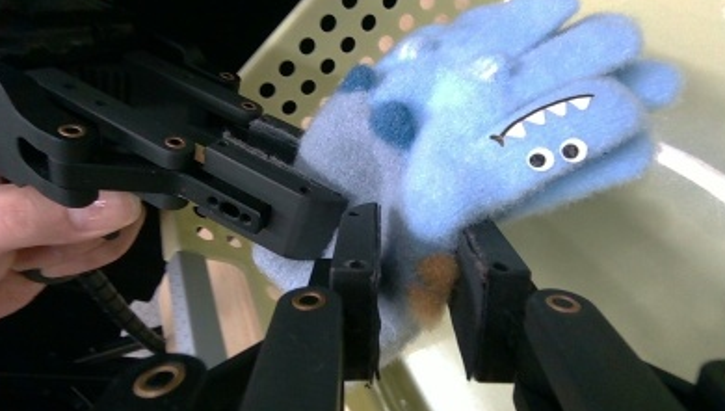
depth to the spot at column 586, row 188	8.4 cm
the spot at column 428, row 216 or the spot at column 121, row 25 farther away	the spot at column 121, row 25
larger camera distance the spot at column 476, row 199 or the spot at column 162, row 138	the spot at column 162, row 138
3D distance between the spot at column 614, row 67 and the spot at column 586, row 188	2.8 cm
